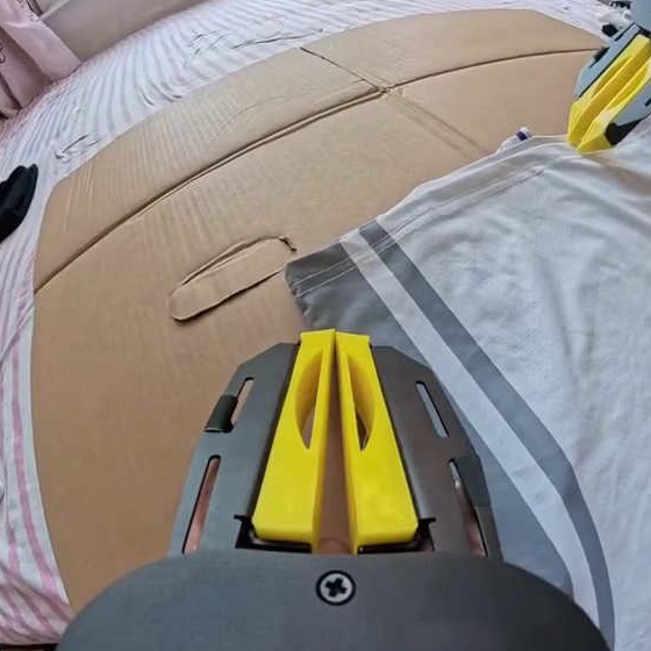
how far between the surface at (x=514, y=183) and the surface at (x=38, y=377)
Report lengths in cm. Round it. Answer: roughly 58cm
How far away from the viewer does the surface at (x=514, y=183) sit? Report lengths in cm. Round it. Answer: That's 28cm.
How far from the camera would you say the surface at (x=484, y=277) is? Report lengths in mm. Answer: It's about 244mm away.
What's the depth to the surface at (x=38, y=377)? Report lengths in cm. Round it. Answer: It's 31cm away.
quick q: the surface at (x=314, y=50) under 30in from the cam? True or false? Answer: True
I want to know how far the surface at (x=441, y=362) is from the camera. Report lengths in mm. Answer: Close to 223mm.
